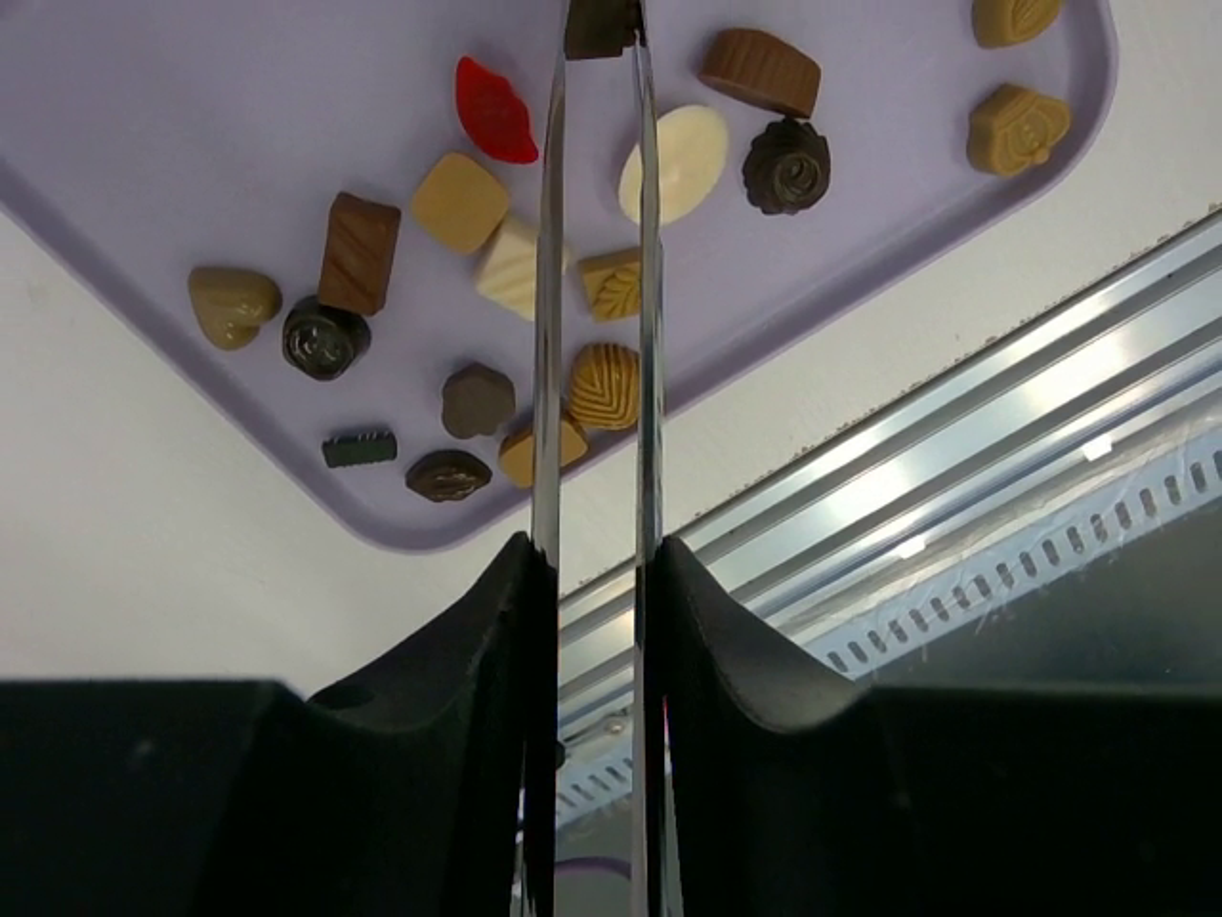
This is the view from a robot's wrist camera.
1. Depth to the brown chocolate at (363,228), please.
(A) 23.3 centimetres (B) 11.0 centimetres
(A)
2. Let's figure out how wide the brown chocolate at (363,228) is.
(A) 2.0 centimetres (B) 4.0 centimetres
(A)
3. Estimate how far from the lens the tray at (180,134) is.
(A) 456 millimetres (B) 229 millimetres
(B)
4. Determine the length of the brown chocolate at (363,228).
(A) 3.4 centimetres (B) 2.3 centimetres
(A)
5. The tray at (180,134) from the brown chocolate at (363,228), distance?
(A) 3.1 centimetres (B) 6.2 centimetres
(B)
